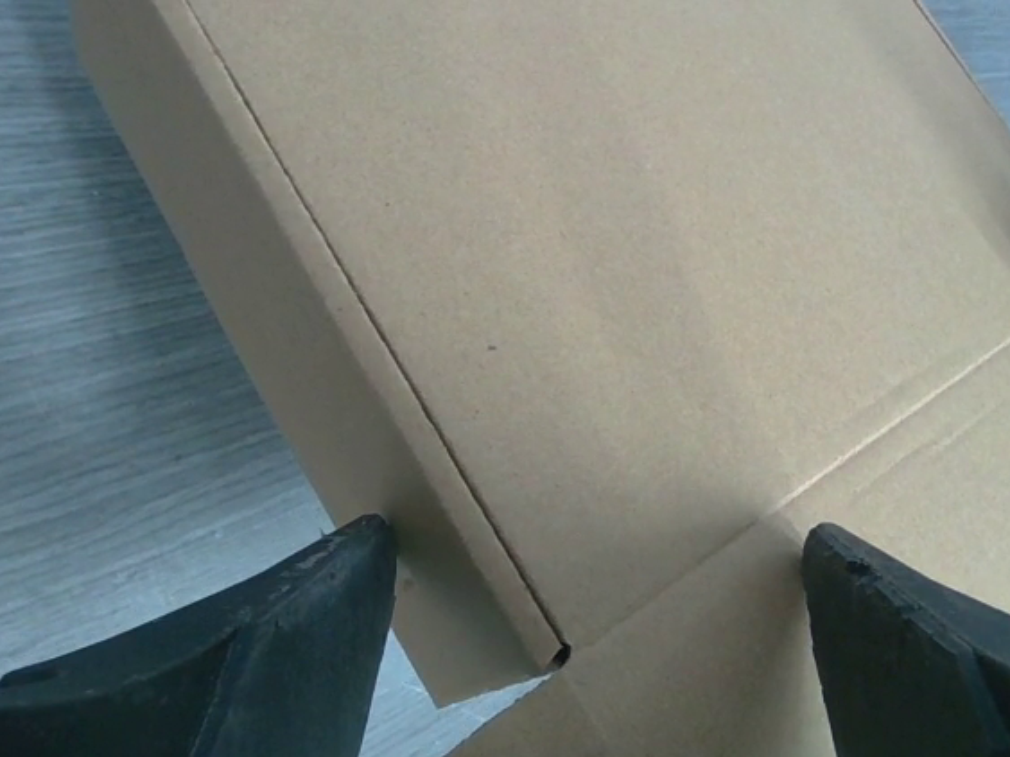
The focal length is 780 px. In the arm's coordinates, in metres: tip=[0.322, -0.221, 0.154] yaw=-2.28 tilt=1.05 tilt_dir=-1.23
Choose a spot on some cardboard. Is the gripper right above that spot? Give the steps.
Cardboard: at (664, 296)
Spot straight below the gripper: (596, 528)
Gap right in the picture ≈ 0.017 m
Gap up in the picture ≈ 0.046 m
Picture right, in the arm's axes = (cos(yaw), sin(yaw)) = (cos(-2.28), sin(-2.28)) = (-0.651, -0.759)
Picture up, in the arm's axes = (-sin(yaw), cos(yaw)) = (0.759, -0.651)
Move = gap right × picture right + gap up × picture up = 0.017 × (-0.651, -0.759) + 0.046 × (0.759, -0.651) = (0.024, -0.043) m
New position = tip + move = (0.322, -0.221) + (0.024, -0.043) = (0.346, -0.264) m
Length of the move = √(0.024² + (-0.043)²) = 0.049 m
Lined up (within 0.02 m)? 0.049 ≥ 0.02, so no
